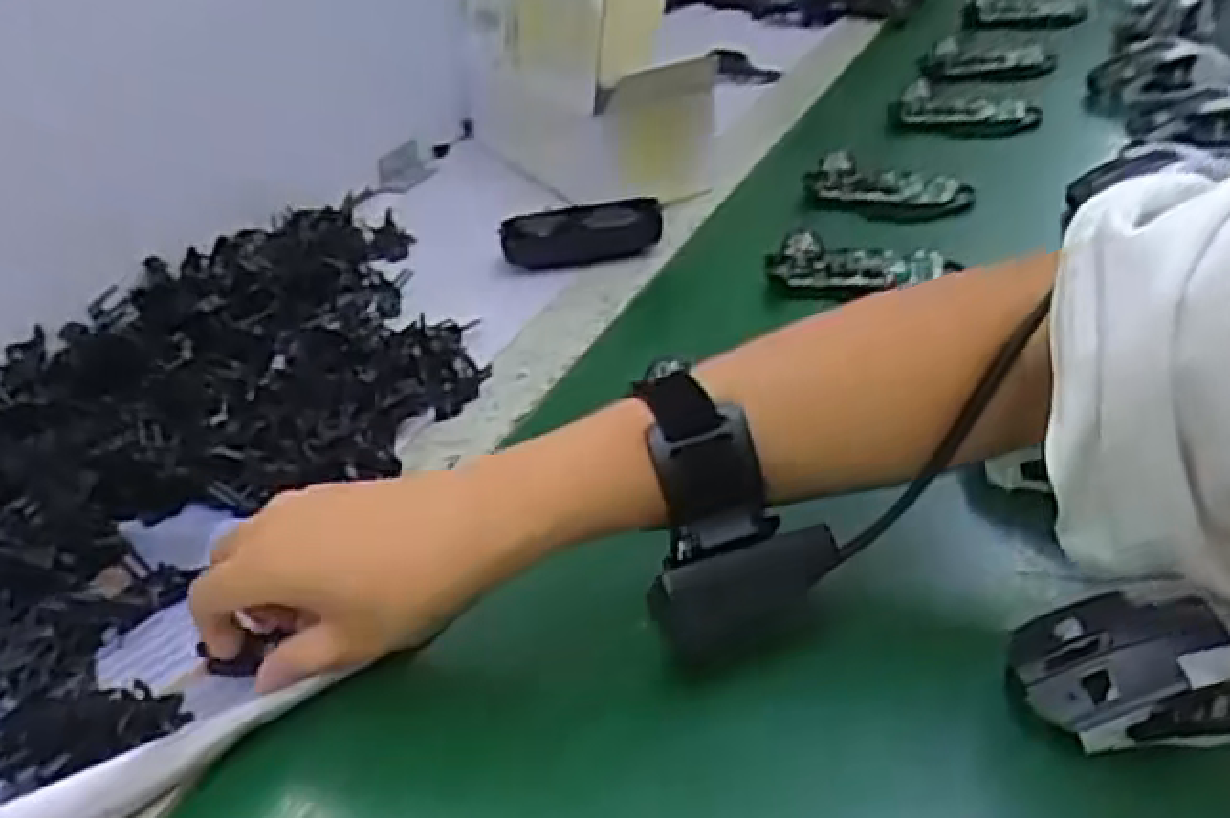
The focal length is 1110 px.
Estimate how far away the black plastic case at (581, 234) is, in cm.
75.9
